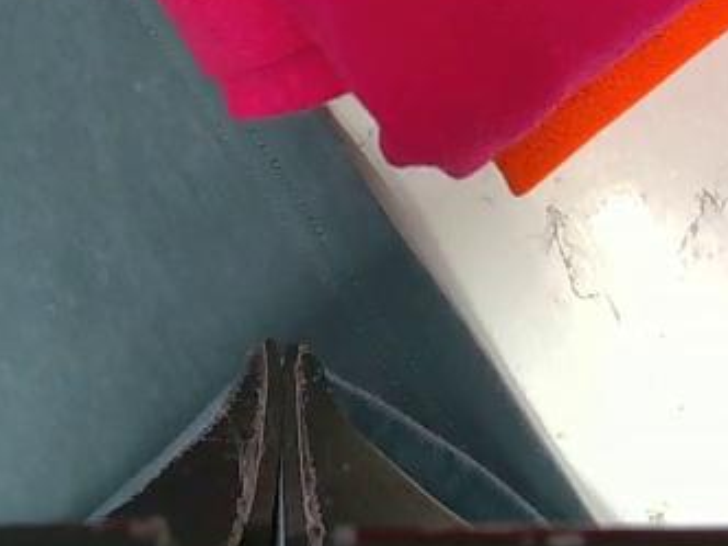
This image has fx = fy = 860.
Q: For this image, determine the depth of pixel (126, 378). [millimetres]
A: 216 mm.
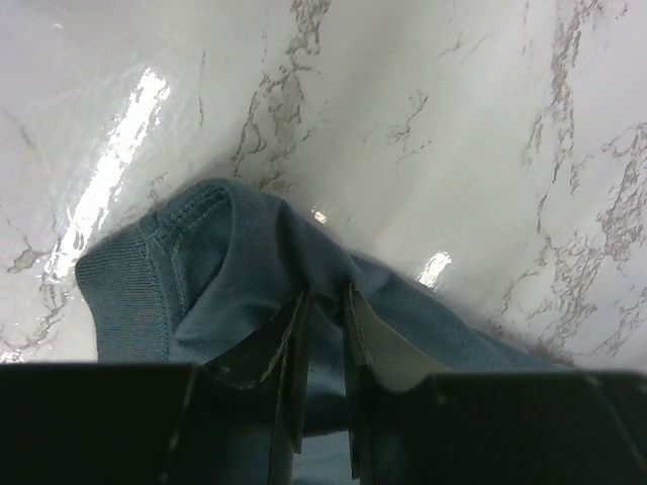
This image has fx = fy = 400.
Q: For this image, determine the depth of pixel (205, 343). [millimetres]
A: 142 mm.
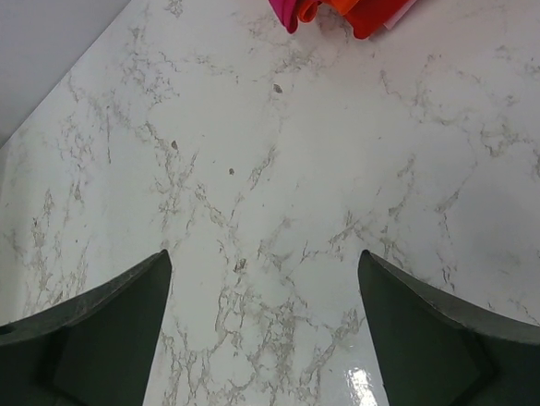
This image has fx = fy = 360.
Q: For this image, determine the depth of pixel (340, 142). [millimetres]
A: 257 mm.
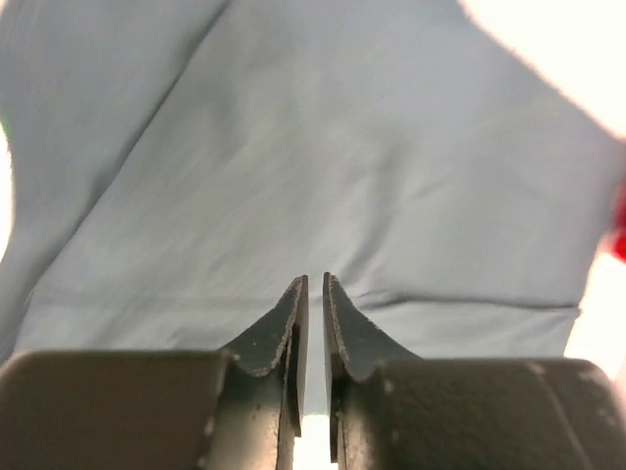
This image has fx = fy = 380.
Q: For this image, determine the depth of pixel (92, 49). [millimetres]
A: 193 mm.
